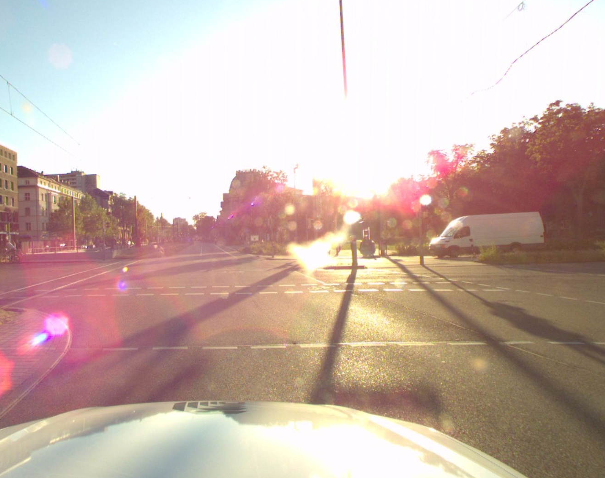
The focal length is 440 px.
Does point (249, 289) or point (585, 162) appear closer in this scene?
point (249, 289)

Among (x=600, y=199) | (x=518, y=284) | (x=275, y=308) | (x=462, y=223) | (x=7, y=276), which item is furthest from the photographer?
(x=600, y=199)

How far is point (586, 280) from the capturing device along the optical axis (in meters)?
16.6

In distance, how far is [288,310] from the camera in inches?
374

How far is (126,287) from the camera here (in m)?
13.8

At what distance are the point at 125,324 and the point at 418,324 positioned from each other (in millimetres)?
5111

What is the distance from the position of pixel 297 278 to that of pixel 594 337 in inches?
399

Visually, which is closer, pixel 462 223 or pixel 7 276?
pixel 7 276

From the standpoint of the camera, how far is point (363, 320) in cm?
848

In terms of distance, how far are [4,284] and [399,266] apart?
17032mm

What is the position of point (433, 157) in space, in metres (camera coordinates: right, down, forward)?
(22.02, -14.49, 86.82)

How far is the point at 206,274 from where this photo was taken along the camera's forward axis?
62.2ft

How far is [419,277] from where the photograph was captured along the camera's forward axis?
17.1 metres

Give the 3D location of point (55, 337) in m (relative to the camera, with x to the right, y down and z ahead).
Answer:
(-3.86, 1.54, 6.27)

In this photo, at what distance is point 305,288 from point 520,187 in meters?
51.4

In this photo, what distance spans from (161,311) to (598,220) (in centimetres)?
8678

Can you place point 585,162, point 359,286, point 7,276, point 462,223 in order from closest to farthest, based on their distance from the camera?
point 359,286, point 7,276, point 462,223, point 585,162

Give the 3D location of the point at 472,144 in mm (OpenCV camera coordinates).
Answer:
(29021, -16839, 88579)

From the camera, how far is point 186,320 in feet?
26.5

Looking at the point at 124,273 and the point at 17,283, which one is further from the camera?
the point at 124,273

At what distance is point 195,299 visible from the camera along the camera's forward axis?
10882 millimetres

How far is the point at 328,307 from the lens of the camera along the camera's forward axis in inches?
388

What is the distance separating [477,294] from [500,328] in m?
4.78
